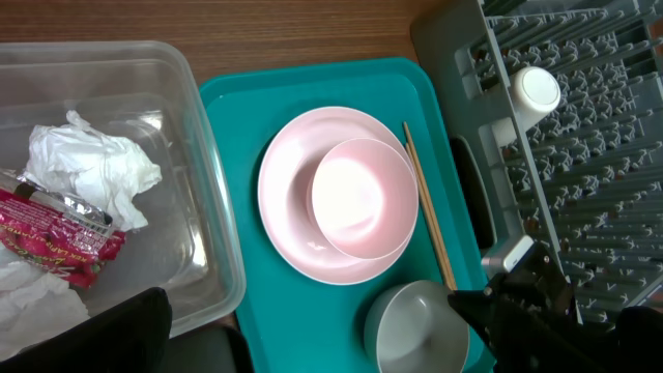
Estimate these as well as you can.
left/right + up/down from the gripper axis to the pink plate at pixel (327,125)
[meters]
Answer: left 0.005, down 0.028
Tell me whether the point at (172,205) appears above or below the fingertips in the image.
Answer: above
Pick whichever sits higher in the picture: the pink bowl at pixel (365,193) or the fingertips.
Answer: the pink bowl at pixel (365,193)
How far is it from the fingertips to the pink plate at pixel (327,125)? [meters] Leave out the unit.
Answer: 0.286
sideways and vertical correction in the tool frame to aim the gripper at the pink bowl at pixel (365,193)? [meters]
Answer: right 0.037, down 0.100
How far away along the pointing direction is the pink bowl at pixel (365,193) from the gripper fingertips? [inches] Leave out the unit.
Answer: 10.5
